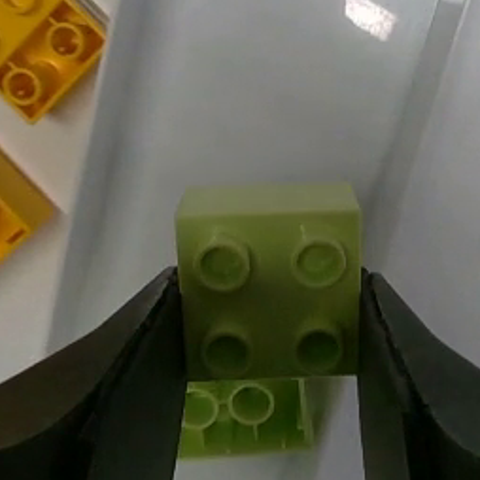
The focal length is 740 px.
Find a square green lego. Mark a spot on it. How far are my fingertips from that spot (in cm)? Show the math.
Where the fingertips would meet: at (275, 286), depth ≈ 14.9 cm
Square green lego: at (265, 254), depth ≈ 12.5 cm
Forward = object depth - fingertip depth = 12.5 - 14.9 = -2.4 cm
Right of the fingertips ≈ -0.1 cm
Down from the fingertips ≈ -0.8 cm
Total distance = √(forward² + right² + down²) = √((-2.4)² + (-0.1)² + (-0.8)²) = 2.5 cm
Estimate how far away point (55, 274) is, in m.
0.224
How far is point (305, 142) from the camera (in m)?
0.214
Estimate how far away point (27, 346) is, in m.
0.229
